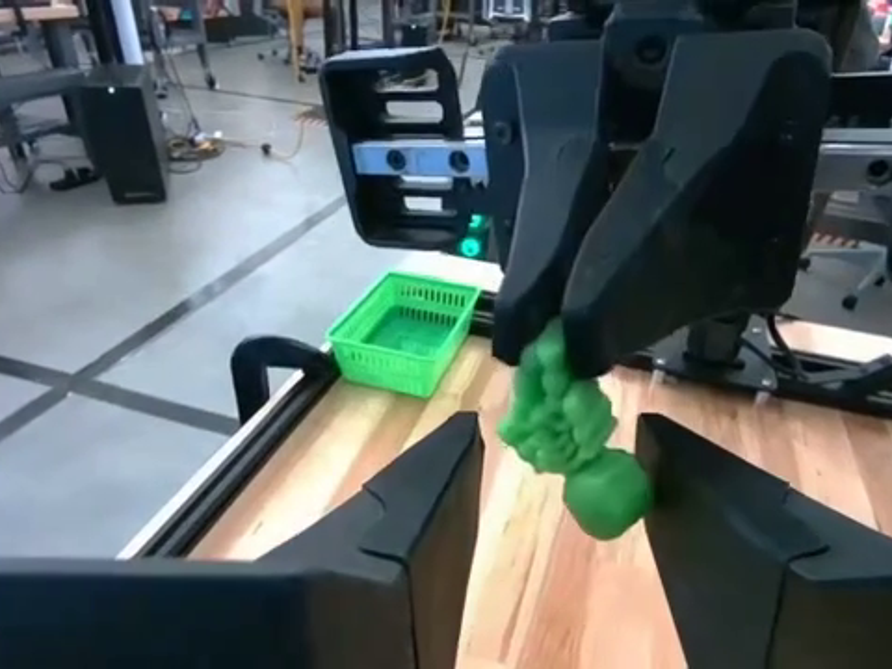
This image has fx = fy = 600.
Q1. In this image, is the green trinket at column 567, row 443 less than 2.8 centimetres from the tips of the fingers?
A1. yes

